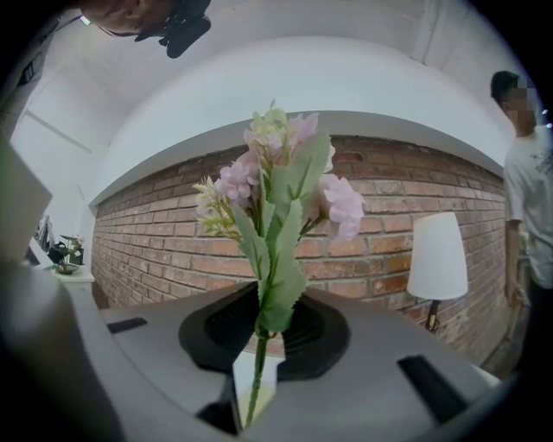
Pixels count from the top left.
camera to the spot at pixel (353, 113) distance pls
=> about 10.2 in
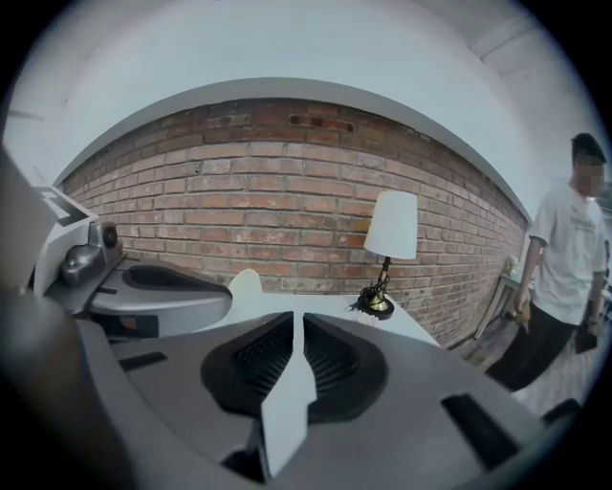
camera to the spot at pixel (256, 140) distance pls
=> about 16.0 in
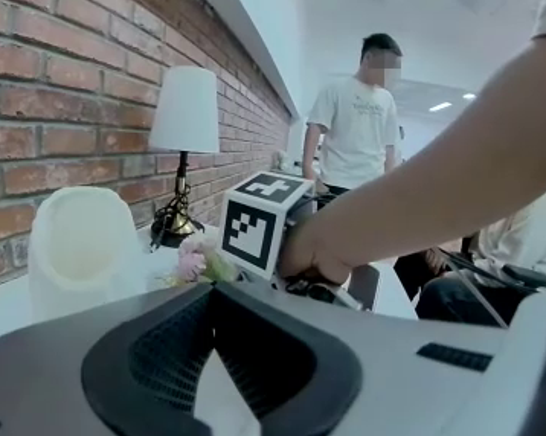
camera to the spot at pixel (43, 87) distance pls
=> about 7.6 in
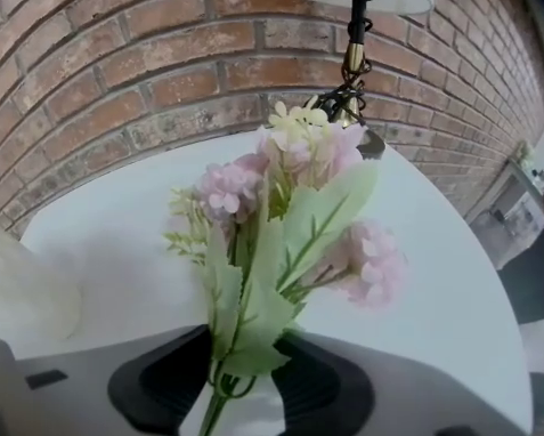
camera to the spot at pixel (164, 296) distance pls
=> about 4.7 in
